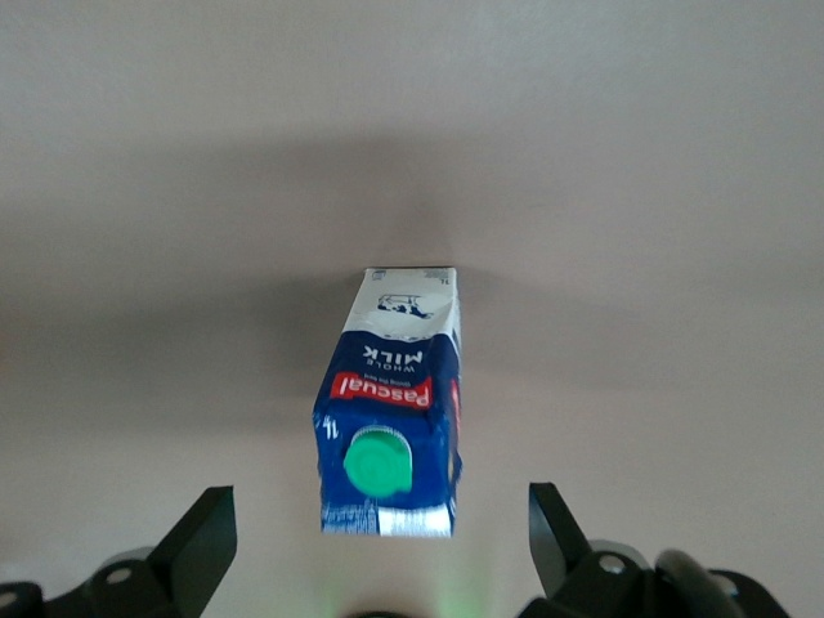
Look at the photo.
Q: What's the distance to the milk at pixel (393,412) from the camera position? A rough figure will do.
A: 252mm.
